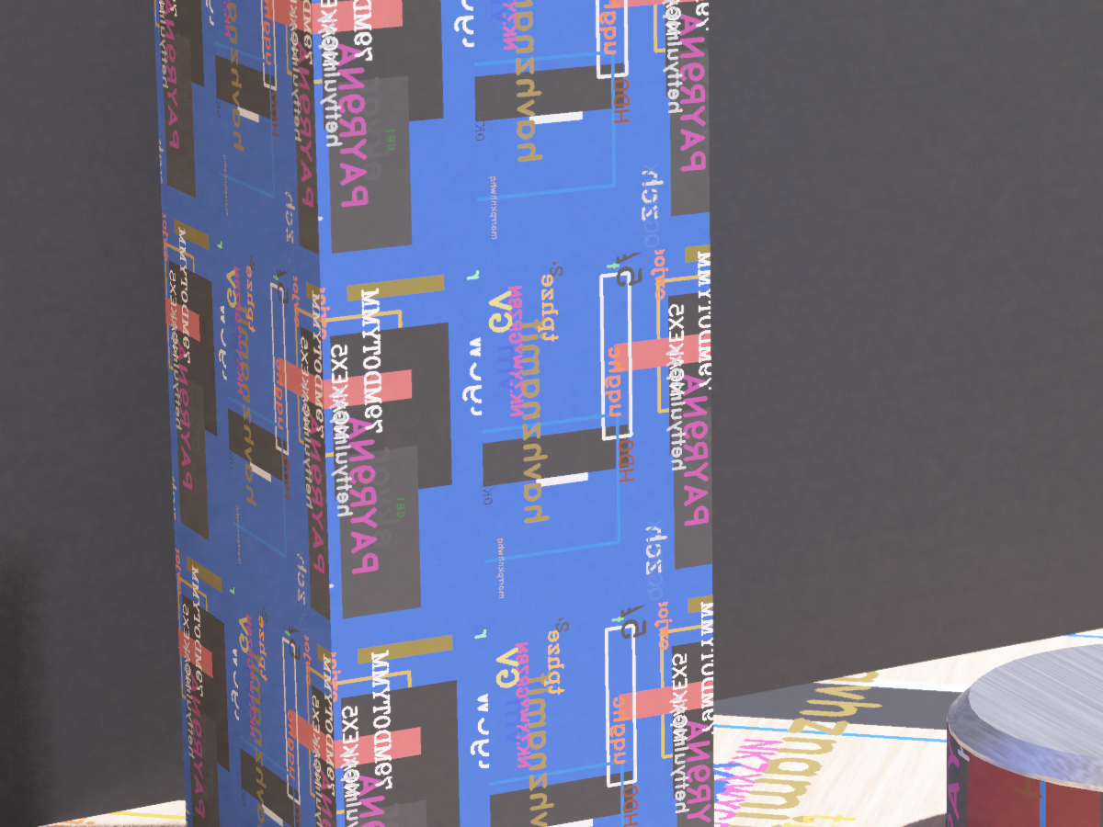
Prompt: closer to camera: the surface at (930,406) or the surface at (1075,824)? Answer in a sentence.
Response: The surface at (1075,824) is nearer the lens.

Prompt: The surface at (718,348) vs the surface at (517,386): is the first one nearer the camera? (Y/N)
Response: N

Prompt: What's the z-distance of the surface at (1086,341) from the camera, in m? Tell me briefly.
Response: 0.947 metres or so.

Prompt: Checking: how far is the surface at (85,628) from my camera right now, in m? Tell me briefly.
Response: 0.840 metres.

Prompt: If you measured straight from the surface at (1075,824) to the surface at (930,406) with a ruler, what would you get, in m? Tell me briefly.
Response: Close to 0.180 metres.

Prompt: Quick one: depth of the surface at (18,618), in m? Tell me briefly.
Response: Approximately 0.833 metres.

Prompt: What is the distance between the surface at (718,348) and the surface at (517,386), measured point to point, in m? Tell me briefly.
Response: 0.173 metres or so.

